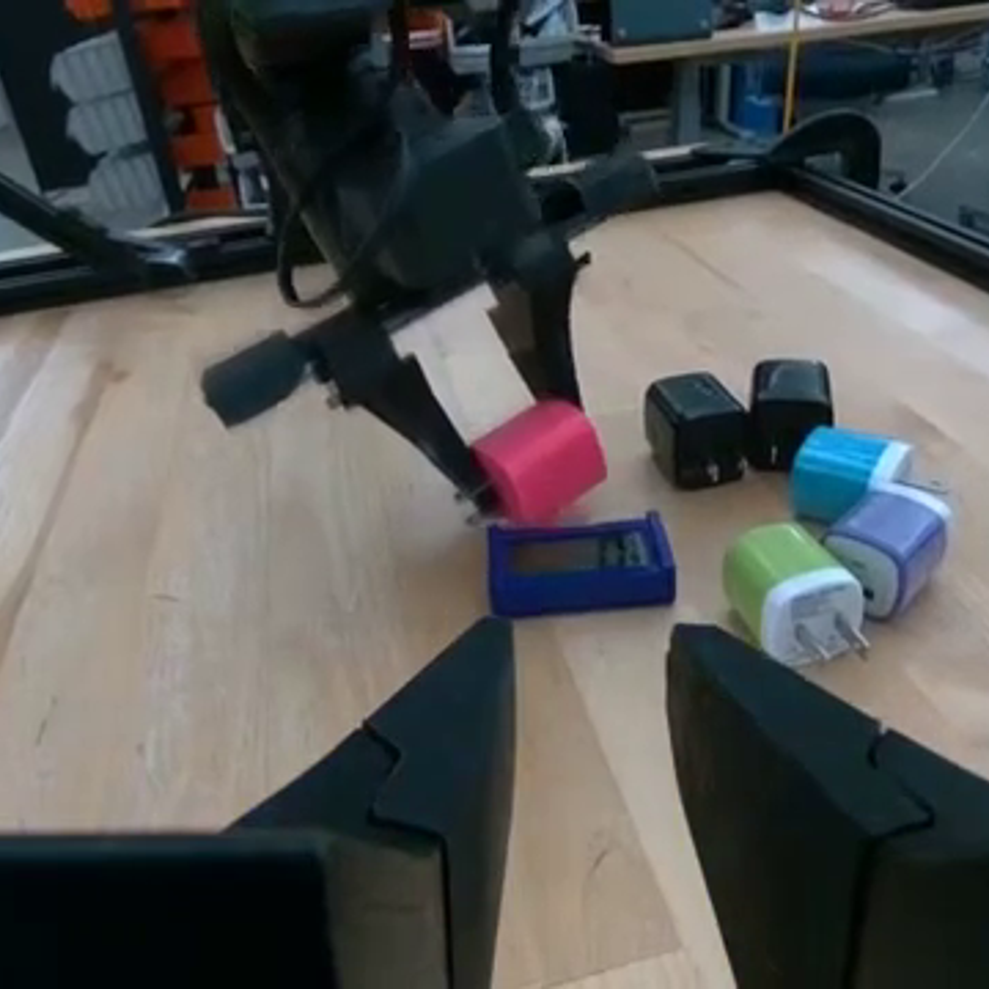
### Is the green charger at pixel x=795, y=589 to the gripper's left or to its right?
right

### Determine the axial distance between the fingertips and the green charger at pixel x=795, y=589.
Something like 13.5 cm.

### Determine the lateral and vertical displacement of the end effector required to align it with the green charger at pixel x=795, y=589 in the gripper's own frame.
It's 7.2 cm right and 5.7 cm down.

